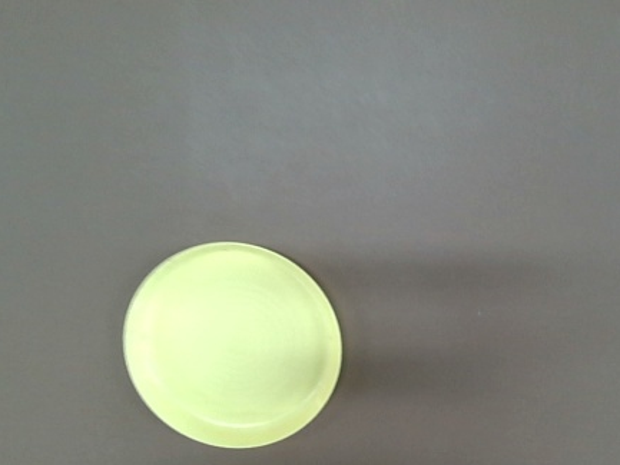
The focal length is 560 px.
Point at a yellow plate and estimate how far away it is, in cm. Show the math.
Pixel: (231, 331)
Edge pixels: (125, 345), (340, 345)
Size in the image = 340 − 125 = 215 px
Physical size ≈ 18.7 cm
Depth = focal length × physical size / size in the image = 560 × 18.7 / 215 = 48.7 cm
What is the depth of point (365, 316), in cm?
48.8
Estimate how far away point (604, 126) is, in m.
0.454
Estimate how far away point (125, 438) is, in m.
0.512
